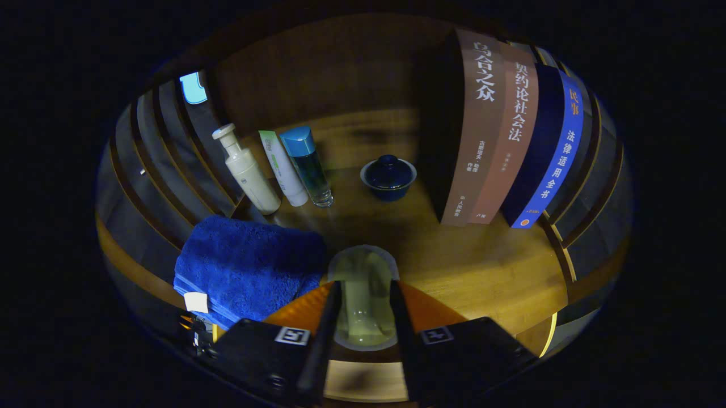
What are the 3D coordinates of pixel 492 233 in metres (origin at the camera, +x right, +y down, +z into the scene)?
(0.170, 0.034, 0.209)

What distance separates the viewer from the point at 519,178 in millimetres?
173

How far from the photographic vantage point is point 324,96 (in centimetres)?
22.7

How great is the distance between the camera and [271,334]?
0.054 m

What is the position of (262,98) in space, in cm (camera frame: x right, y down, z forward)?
(-17.4, -21.7, 21.5)

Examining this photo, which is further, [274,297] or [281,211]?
[281,211]

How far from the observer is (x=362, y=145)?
1.002 feet

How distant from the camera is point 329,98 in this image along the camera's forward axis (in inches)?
9.09

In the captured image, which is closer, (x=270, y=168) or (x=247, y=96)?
(x=247, y=96)

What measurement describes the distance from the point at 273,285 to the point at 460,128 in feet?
0.738

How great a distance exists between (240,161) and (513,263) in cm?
39.3

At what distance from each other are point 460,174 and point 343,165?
0.234 m

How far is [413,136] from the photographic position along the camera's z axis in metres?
0.287

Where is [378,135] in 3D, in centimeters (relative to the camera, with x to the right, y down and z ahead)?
(1.9, -14.7, 28.7)

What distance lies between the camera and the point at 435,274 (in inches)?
7.31

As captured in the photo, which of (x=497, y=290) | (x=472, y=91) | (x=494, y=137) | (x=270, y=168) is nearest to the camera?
(x=472, y=91)

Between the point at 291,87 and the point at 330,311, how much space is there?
325 millimetres

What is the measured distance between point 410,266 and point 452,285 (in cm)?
5.5

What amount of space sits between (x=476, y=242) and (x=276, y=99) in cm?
38.4

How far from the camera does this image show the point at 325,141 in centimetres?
29.9

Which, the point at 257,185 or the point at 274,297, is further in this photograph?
the point at 257,185

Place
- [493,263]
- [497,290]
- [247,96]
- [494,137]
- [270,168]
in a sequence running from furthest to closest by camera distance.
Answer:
[270,168], [247,96], [493,263], [497,290], [494,137]

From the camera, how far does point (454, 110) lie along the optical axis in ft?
0.433
